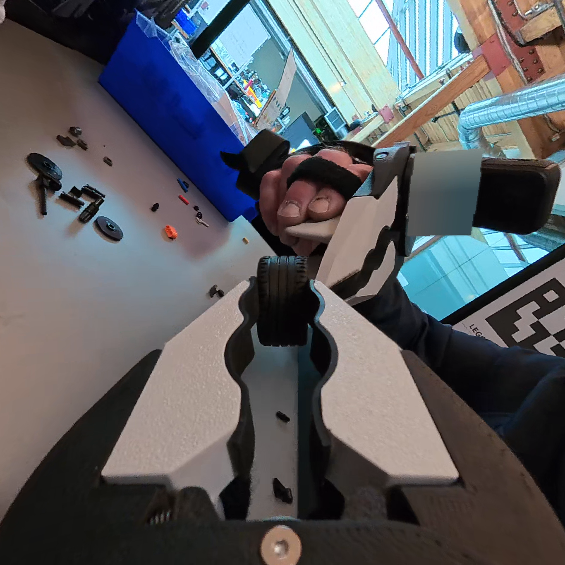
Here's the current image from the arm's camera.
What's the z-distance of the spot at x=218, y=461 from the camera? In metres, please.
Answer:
Approximately 0.064 m.
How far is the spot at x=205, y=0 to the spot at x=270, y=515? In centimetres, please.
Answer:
Roughly 593.3 cm in a straight line.
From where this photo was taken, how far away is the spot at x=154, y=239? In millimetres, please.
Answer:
I'd say 341 mm.
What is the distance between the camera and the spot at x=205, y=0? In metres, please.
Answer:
Depth: 4.732 m.
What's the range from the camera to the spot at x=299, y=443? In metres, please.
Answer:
0.308 m.
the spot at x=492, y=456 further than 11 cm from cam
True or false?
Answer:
false
